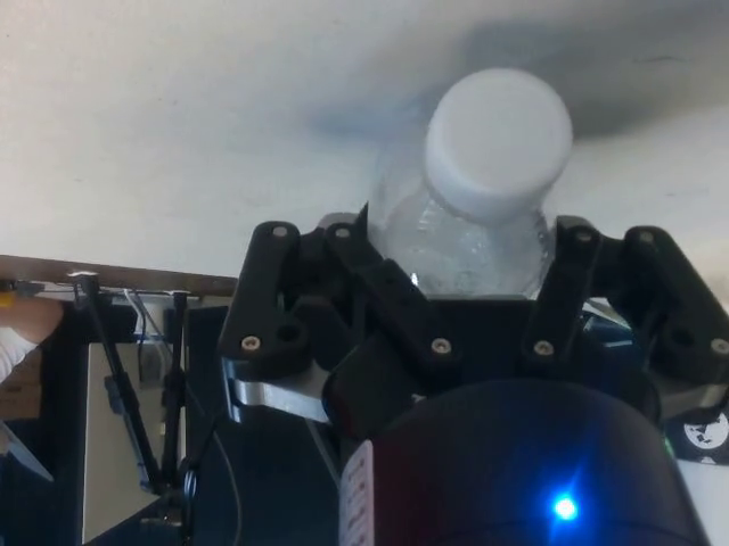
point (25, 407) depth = 293 cm.
